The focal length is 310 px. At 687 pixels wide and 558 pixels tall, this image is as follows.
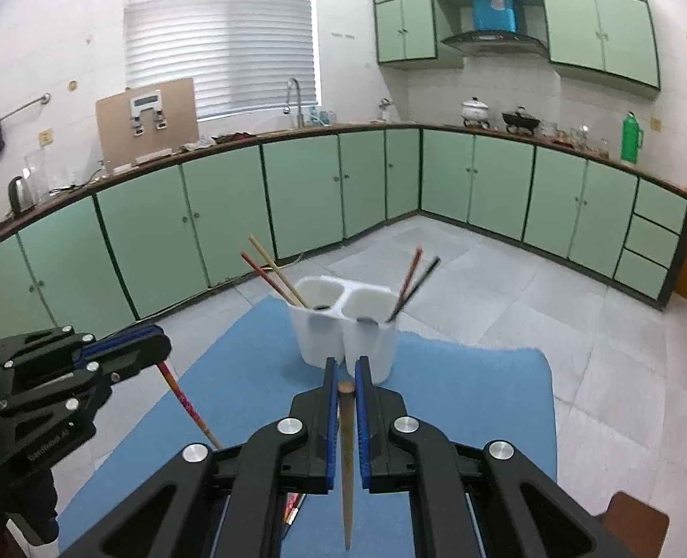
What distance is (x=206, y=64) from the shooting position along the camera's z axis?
149.3cm

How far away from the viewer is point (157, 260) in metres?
1.31

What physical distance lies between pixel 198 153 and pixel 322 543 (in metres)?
1.51

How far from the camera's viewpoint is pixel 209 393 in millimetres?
422

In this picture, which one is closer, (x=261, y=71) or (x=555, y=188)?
(x=555, y=188)

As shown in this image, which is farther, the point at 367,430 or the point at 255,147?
the point at 255,147

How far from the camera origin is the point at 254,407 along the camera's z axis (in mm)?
401

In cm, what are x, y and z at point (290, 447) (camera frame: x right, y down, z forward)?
(-1.4, 4.4, 7.2)

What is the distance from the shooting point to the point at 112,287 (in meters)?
1.18

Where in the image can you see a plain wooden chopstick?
(347, 467)

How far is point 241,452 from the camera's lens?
6.6 cm

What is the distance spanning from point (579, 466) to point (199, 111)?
8.499 ft

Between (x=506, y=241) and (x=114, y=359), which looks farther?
(x=506, y=241)

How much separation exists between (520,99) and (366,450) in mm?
2789

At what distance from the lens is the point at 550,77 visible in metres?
1.60

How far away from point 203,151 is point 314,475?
1.53 metres

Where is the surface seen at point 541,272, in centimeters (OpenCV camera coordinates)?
(126.2, -5.0, 166.2)

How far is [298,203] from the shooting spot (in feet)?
5.70
